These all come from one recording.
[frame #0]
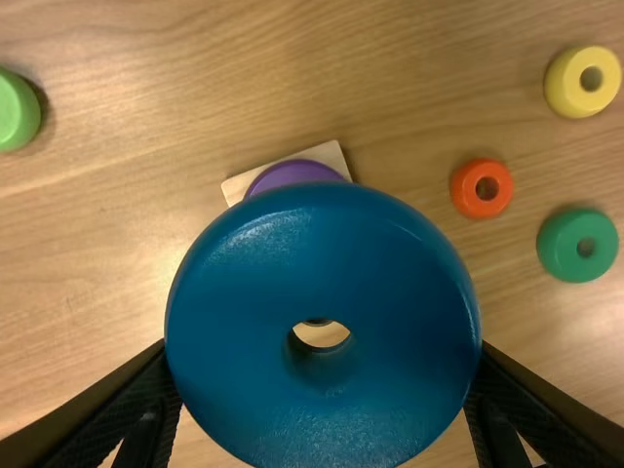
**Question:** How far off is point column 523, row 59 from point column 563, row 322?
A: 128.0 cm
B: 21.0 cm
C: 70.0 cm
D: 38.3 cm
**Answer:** B

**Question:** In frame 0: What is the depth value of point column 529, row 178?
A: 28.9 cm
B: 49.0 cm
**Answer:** A

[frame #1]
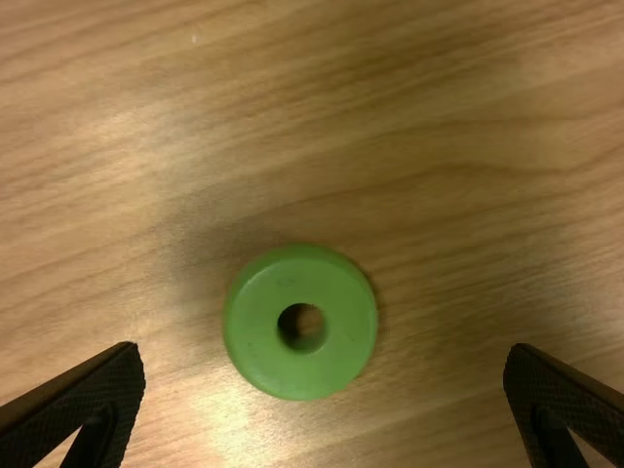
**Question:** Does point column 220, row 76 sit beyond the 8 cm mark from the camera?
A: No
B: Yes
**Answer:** B

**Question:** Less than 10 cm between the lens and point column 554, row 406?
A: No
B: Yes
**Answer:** B

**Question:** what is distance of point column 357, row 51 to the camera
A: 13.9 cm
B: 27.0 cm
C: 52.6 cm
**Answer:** A

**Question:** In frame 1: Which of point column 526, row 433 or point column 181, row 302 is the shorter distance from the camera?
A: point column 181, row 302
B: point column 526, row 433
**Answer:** B

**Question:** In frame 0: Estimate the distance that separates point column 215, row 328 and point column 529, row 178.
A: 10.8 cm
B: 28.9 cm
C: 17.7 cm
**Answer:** B

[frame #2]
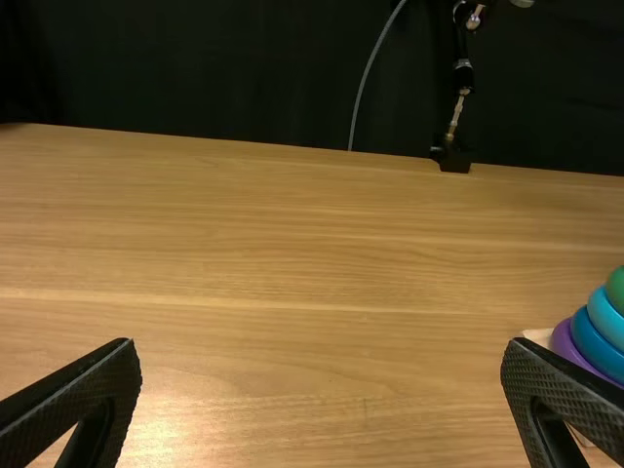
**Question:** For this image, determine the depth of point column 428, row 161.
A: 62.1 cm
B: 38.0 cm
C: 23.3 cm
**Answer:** A

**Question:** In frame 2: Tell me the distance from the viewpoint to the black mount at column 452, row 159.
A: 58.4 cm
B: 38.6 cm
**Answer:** A

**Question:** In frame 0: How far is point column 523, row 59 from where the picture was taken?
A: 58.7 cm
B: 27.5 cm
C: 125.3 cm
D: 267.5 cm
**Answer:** B

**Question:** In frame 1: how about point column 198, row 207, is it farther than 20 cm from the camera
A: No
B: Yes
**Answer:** A

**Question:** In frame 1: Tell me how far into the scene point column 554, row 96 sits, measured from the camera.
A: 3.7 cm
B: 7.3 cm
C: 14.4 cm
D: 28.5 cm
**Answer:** C

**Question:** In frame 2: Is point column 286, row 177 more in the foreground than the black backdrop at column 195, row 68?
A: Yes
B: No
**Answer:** A

